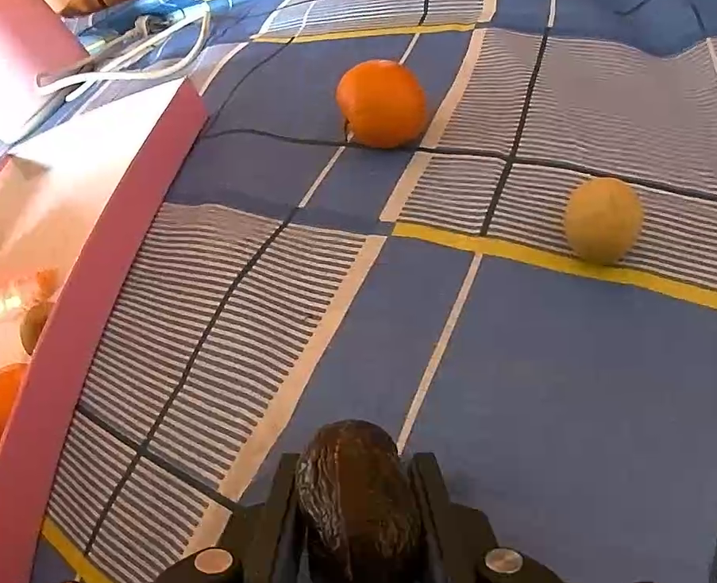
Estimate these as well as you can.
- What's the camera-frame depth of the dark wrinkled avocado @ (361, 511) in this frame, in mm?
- 90 millimetres
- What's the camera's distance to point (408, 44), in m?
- 0.262 metres
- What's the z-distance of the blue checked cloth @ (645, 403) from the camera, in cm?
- 11.4 centimetres
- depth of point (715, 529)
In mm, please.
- 87 millimetres
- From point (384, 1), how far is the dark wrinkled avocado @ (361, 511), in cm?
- 31.2 centimetres
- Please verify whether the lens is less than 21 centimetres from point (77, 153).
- nope
